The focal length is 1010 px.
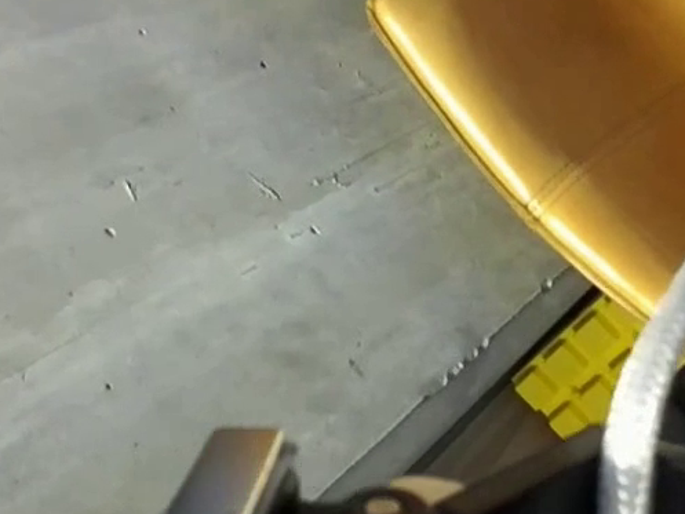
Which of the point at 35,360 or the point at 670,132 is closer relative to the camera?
the point at 35,360

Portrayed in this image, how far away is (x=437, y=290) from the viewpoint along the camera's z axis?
68.4 cm

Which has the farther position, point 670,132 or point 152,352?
point 670,132

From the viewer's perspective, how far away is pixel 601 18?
715 mm

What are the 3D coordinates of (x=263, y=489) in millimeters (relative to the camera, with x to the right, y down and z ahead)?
(-9, 28, 120)

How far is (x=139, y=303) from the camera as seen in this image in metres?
0.573

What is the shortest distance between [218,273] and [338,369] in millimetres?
91

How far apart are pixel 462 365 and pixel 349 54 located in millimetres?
285

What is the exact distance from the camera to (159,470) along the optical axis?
20.20 inches

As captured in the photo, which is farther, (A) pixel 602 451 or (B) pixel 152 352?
(B) pixel 152 352

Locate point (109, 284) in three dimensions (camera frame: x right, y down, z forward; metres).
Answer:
(-0.128, 0.016, 0.573)

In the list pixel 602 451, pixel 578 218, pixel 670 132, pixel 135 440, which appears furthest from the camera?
pixel 670 132

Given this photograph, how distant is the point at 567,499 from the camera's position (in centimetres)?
13.2

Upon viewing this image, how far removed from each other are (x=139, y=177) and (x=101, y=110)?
0.177 feet

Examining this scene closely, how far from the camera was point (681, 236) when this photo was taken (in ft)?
2.044

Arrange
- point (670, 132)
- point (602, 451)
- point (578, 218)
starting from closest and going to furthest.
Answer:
point (602, 451) → point (578, 218) → point (670, 132)

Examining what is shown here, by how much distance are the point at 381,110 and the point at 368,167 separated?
0.224ft

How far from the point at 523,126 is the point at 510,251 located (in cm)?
13.3

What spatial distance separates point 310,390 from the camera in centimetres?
58.6

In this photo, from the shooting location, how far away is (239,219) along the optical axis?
2.123 ft

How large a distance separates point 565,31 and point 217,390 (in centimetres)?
34.5

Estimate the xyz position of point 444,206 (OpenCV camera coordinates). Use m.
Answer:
(0.075, -0.037, 0.743)

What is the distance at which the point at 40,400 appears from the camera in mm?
511
